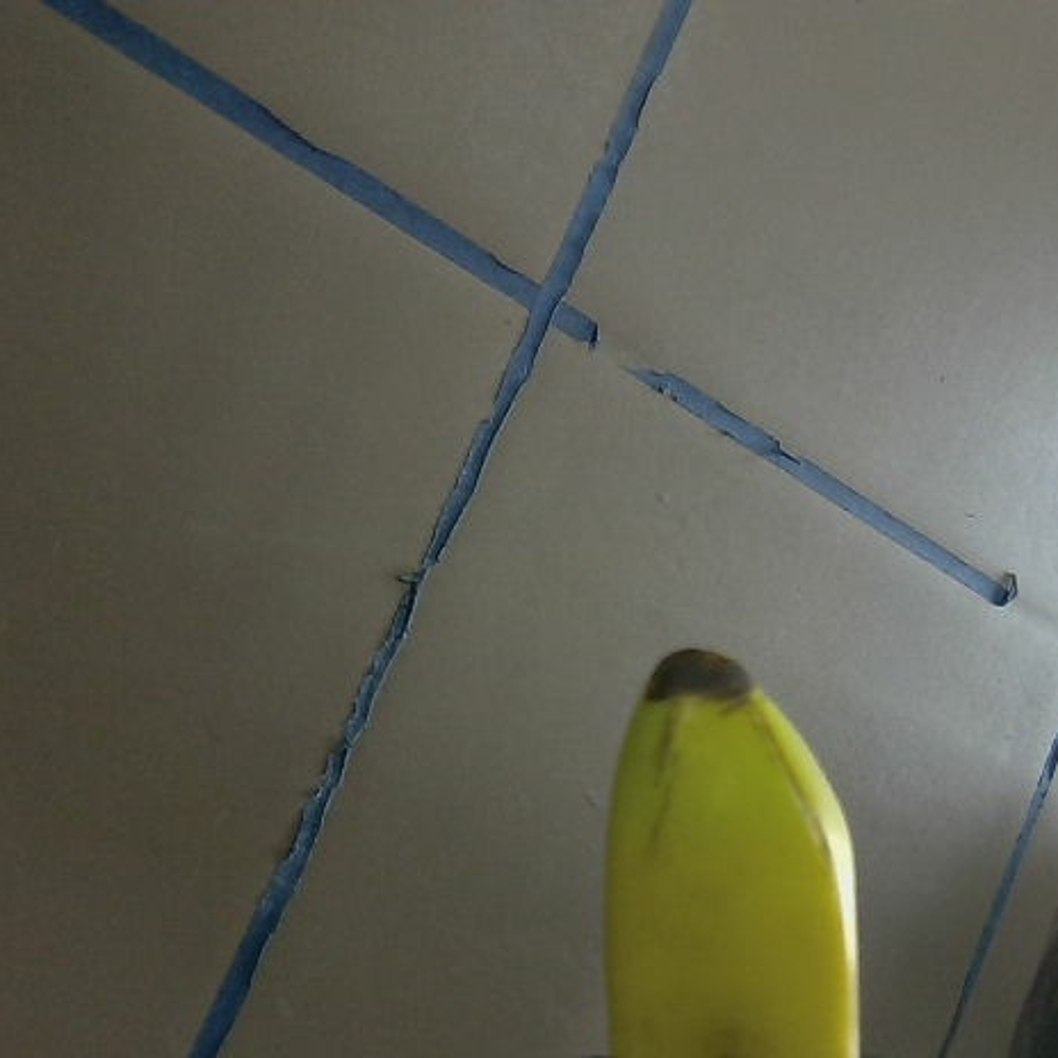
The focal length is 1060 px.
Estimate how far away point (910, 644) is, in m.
0.52
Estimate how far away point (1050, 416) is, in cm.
55.6
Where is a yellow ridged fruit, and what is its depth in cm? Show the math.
Position in the image: (728, 901)
Endpoints: (607, 872), (851, 872)
Apparent span = 851 - 607 = 244 px
Physical span ~ 3.2 cm
Depth = focal length * physical span / apparent span = 1060 * 3.2 / 244 = 13.9 cm
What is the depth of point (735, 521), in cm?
45.0
